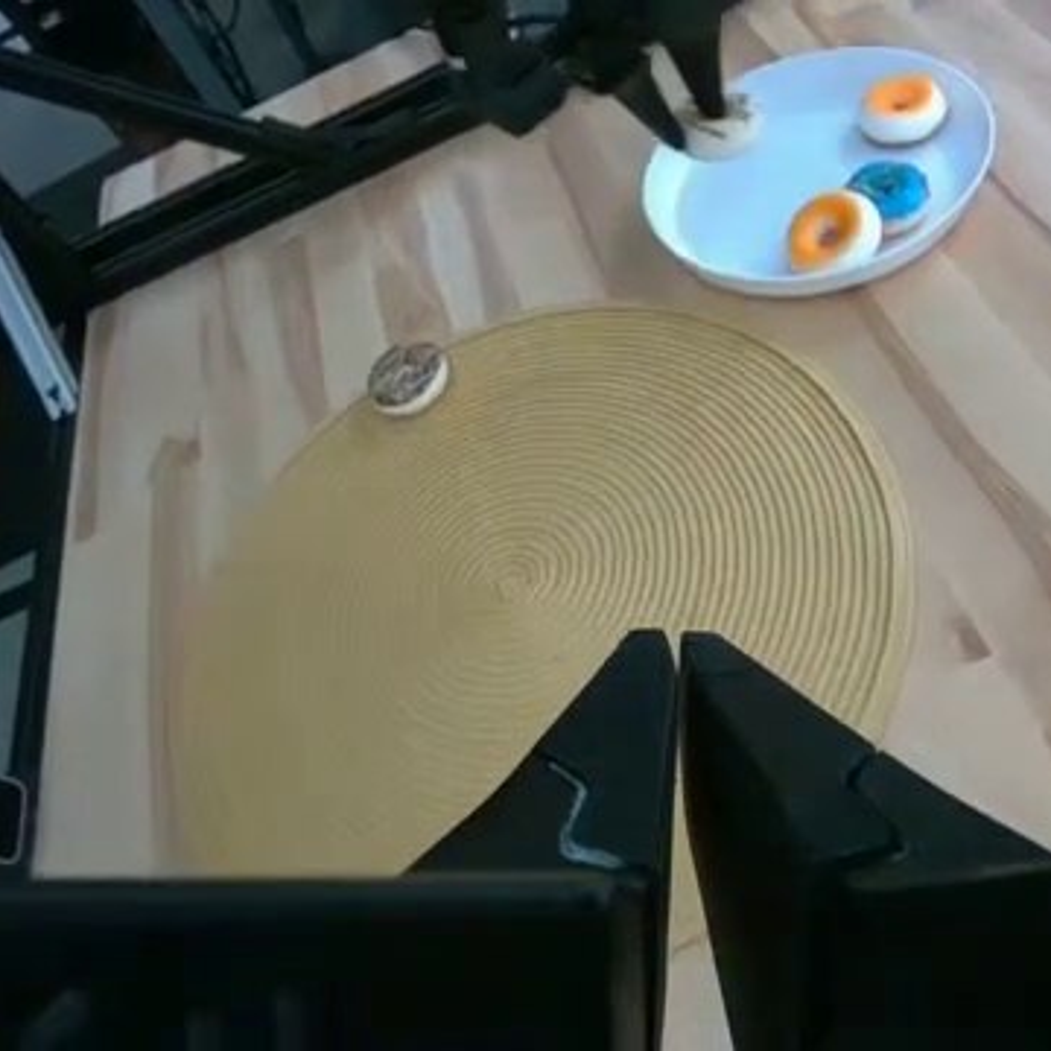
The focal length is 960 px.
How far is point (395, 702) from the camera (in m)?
0.45
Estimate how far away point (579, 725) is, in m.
0.08
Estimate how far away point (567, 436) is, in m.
0.50
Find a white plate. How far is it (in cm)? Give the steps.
Position in the image: (716, 202)
Endpoints: (651, 228), (994, 114)
Size in pixels = sqrt((994 - 651)^2 + (228 - 114)^2) = 361 px
True size ≈ 19.6 cm
Depth = focal length * true size / size in pixels = 960 * 19.6 / 361 = 52.1 cm
